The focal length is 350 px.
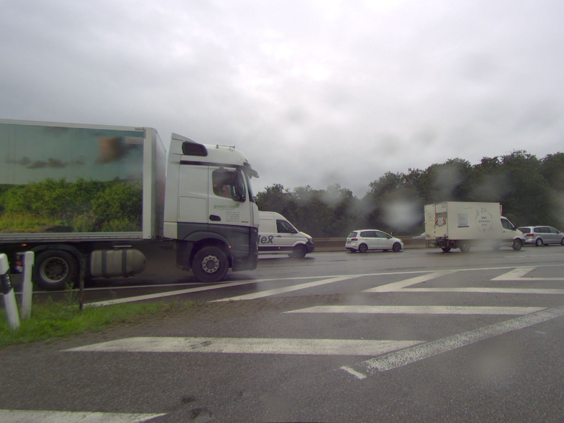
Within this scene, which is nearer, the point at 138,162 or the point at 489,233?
the point at 138,162

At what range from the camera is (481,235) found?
74.5ft

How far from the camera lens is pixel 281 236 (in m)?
19.1

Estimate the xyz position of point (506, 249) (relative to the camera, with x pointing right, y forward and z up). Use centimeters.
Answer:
(1507, 2258, -244)

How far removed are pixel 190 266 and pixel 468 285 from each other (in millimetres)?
6818

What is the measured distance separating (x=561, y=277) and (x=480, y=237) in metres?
15.7

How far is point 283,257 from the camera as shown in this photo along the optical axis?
19.0m

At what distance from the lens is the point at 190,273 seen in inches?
367

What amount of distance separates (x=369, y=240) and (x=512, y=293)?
17.8 metres

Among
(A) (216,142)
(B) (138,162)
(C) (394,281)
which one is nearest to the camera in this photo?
(C) (394,281)

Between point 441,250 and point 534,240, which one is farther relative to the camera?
point 534,240

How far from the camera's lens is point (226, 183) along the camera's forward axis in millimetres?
9751

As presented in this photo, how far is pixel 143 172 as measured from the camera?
9.29 m

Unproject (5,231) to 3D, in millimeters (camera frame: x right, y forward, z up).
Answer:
(-6505, 8531, -460)

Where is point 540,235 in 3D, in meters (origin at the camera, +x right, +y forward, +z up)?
(22.21, 28.72, -1.96)

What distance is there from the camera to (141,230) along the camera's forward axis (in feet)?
30.0

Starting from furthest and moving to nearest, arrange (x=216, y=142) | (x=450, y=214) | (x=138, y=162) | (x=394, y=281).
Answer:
(x=450, y=214), (x=216, y=142), (x=138, y=162), (x=394, y=281)

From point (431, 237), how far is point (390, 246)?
3.19 m

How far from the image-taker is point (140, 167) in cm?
924

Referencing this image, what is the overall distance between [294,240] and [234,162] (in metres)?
10.3

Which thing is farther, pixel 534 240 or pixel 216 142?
pixel 534 240

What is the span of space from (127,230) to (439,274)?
841cm

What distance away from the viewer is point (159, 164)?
934 centimetres
